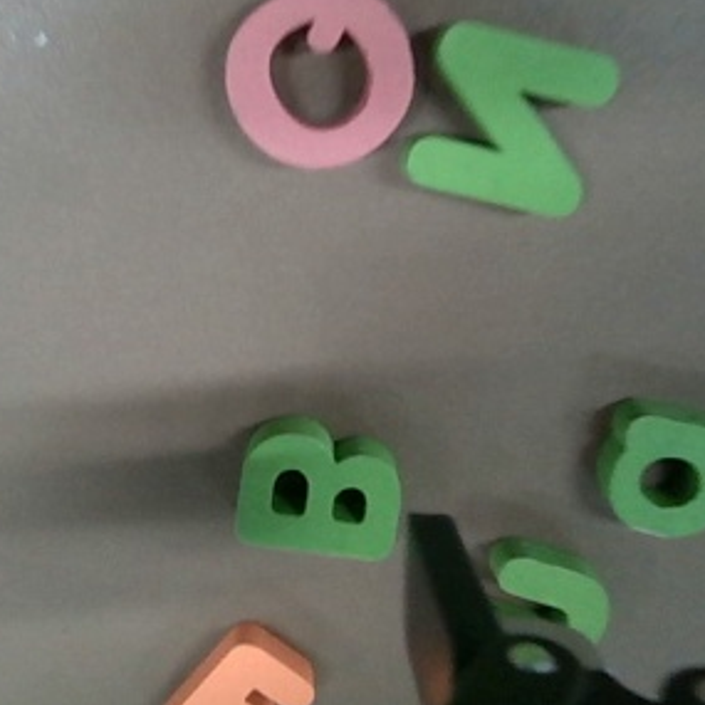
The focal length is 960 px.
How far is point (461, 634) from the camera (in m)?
0.118
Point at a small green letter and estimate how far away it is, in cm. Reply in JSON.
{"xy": [320, 495], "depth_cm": 18.5}
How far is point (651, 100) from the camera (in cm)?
17.5
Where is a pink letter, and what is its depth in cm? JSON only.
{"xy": [335, 8], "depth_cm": 16.5}
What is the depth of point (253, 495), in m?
0.185
